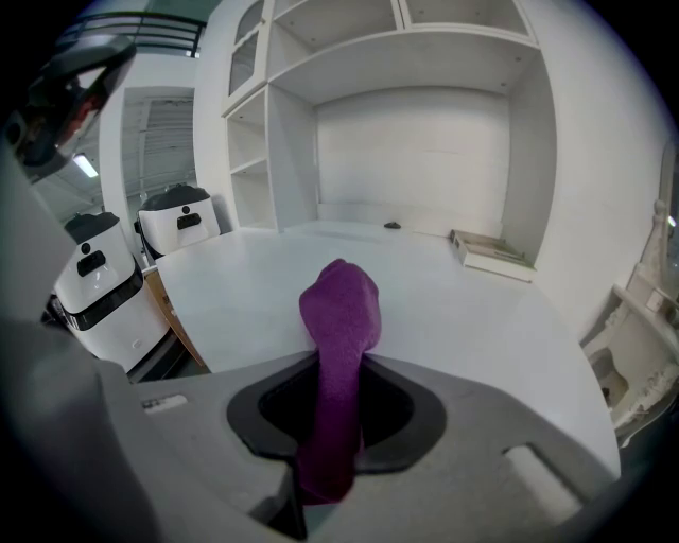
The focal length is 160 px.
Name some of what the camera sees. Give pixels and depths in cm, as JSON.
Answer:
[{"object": "book", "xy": [489, 255], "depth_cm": 25.0}, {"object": "cloth", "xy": [343, 307], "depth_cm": 10.3}]

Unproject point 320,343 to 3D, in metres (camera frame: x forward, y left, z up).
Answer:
(0.096, 0.013, -0.044)

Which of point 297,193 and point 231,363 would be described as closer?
point 231,363

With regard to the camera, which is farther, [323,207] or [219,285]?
[323,207]

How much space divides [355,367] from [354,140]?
0.663m

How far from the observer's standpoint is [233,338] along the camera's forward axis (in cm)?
13.9

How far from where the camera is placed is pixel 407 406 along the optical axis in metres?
0.051

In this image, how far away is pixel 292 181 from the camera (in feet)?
1.633

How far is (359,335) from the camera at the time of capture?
9.6 cm

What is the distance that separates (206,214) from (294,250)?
3.410ft

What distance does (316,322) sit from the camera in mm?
101

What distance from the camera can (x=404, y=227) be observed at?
50.3cm

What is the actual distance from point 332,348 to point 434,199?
0.546m

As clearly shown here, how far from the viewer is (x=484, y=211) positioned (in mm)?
384

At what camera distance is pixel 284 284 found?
23.1 centimetres

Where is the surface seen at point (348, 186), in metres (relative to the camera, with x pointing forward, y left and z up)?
(0.567, -0.028, 0.331)

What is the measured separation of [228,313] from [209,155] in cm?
161.1

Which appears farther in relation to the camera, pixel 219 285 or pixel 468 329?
pixel 219 285
